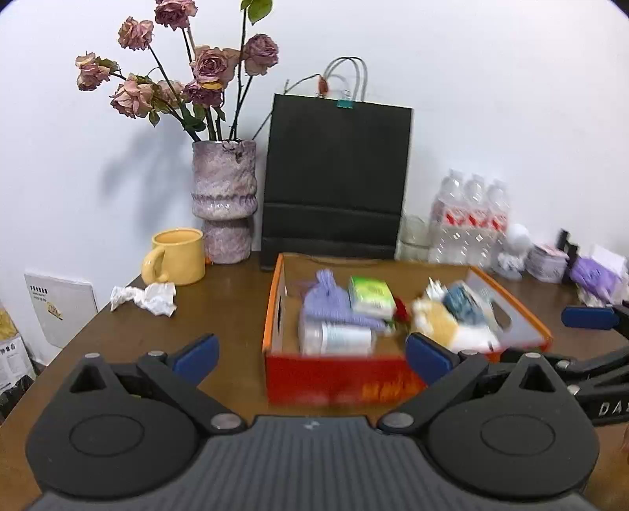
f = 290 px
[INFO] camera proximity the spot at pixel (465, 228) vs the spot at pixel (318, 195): the spot at pixel (318, 195)
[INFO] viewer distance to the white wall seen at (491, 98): 51.7 centimetres
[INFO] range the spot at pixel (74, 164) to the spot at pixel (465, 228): 101.9 centimetres
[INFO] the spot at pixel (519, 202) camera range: 61.0 centimetres
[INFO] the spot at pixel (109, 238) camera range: 66.1 centimetres
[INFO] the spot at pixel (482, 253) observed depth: 62.8 centimetres
